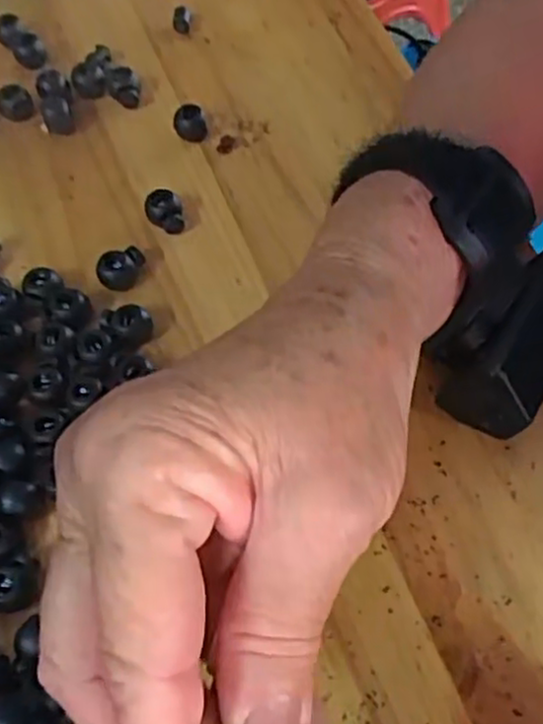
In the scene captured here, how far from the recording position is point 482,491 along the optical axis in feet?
0.828

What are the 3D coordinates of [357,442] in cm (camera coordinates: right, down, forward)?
(1.8, 1.7, 15.4)

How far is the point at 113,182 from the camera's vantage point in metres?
0.349

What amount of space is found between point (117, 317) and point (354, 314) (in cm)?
14.8

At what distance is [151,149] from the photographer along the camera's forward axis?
0.356 m

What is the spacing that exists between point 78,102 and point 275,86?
3.72 inches

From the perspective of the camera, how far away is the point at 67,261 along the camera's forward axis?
326 mm

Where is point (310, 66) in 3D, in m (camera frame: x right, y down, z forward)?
(0.020, -0.143, 0.377)

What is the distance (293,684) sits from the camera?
0.501ft

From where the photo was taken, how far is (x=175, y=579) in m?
0.142

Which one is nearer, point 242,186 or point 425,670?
point 425,670

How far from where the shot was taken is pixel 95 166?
1.166 feet

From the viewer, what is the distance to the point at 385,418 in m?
0.160

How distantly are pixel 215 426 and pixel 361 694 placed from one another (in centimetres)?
12.4

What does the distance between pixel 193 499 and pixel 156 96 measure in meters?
0.279

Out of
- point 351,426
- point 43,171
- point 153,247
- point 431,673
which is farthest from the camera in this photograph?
point 43,171

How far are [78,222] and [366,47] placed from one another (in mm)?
165

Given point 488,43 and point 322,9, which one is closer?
point 488,43

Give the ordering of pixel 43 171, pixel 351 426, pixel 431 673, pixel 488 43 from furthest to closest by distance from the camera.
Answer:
pixel 43 171 > pixel 488 43 > pixel 431 673 > pixel 351 426

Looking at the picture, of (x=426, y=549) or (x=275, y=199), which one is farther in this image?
(x=275, y=199)

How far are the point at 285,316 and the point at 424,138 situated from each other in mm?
91

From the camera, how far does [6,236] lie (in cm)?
34.0

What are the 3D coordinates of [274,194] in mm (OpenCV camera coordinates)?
(2, -73, 337)
